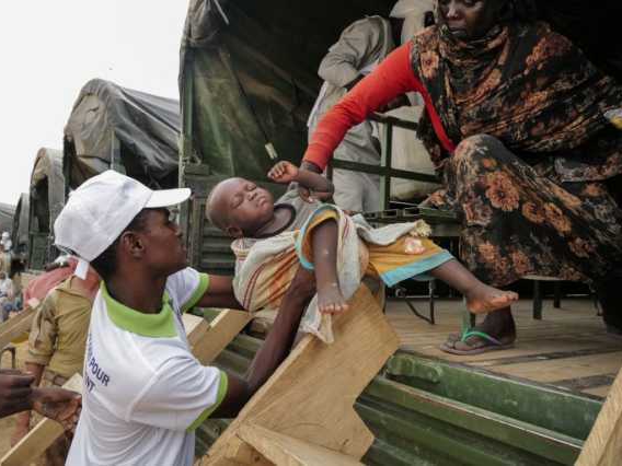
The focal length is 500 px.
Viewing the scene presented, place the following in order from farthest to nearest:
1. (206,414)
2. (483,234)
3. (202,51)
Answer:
(202,51) > (483,234) > (206,414)

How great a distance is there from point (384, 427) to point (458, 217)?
2.90 feet

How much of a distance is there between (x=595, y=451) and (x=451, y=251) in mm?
3044

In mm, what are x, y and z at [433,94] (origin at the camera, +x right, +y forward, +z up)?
(538, 2208, 611)

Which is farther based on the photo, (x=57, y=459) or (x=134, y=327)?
(x=57, y=459)

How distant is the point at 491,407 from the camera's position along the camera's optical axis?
1340mm

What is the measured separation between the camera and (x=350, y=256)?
5.20ft

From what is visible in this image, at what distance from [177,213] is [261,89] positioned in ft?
4.32

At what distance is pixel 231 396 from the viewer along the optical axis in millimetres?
1264

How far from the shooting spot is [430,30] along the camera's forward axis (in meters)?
2.23

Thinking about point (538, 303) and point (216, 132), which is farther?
point (216, 132)

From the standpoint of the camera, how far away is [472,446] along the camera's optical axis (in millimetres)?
1295

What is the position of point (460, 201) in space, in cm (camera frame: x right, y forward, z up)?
(58, 195, 12)

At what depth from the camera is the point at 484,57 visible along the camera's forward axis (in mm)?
2027

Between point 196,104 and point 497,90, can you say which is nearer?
point 497,90

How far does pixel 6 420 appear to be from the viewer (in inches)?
195

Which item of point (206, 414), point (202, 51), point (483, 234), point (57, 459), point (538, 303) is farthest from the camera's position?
point (202, 51)

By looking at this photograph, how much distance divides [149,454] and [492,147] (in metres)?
1.53

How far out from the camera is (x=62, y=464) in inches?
95.8

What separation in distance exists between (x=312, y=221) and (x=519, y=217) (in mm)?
816

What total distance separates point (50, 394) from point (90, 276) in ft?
5.17

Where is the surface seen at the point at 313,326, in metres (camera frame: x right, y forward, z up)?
(0.01, 1.29, -0.24)

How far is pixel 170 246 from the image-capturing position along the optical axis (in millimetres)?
1368
